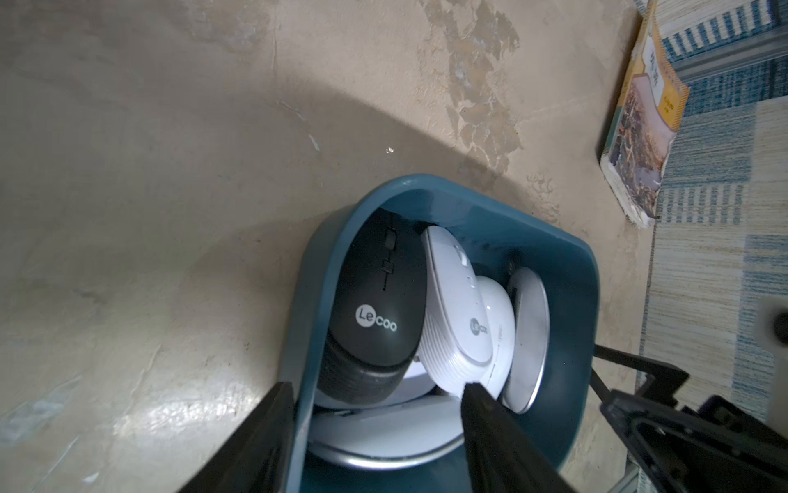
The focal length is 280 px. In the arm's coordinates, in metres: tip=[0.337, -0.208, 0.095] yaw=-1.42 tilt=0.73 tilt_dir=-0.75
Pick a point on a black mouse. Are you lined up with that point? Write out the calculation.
Black mouse: at (376, 324)
Where the gripper would land if lowered vertically: (350, 368)
Offset right in the picture ≈ 0.013 m
Offset up in the picture ≈ 0.015 m
Picture right, in the arm's axes = (cos(yaw), sin(yaw)) = (cos(-1.42), sin(-1.42)) = (0.150, -0.989)
Picture up, in the arm's axes = (-sin(yaw), cos(yaw)) = (0.989, 0.150)
Move = offset right · picture right + offset up · picture up = 0.013 · (0.150, -0.989) + 0.015 · (0.989, 0.150) = (0.017, -0.011) m
New position = tip + move = (0.337, -0.208) + (0.017, -0.011) = (0.354, -0.219) m
Length of the move = √(0.017² + (-0.011)²) = 0.02025 m
Lined up (within 0.02 m)? 0.02025 ≥ 0.02, so no
